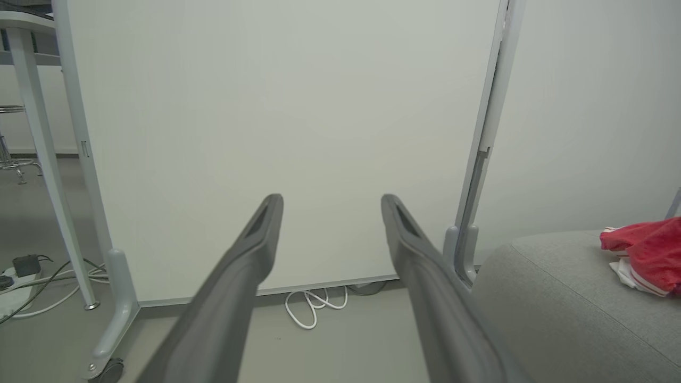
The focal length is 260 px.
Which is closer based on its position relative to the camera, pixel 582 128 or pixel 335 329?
pixel 335 329

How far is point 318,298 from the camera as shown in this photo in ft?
2.719

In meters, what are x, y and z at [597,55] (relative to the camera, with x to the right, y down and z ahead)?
(0.788, -0.397, 0.757)

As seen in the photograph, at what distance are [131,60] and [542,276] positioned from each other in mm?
923

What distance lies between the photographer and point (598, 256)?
1.582ft

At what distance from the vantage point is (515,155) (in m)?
0.815

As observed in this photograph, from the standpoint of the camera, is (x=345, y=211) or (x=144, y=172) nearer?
(x=144, y=172)

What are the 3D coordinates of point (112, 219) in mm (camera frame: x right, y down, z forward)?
(-550, 86, 605)

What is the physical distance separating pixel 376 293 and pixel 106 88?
2.992 ft

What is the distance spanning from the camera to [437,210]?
817 mm

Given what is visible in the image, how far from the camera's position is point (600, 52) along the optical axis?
0.756 m

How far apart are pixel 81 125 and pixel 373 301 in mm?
892

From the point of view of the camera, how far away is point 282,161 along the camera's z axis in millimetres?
656

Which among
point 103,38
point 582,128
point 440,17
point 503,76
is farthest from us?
point 582,128

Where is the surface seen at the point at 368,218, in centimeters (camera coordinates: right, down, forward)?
(8.3, 10.1, 76.7)

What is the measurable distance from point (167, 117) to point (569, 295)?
0.856 m

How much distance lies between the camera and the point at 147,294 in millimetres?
684

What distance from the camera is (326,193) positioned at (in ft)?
2.332

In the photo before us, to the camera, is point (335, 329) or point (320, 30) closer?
point (320, 30)

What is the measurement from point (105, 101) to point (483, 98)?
929mm

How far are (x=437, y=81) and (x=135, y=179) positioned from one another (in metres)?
0.781

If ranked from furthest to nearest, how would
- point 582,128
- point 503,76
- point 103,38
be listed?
point 582,128
point 503,76
point 103,38

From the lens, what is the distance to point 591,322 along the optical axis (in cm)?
38.5
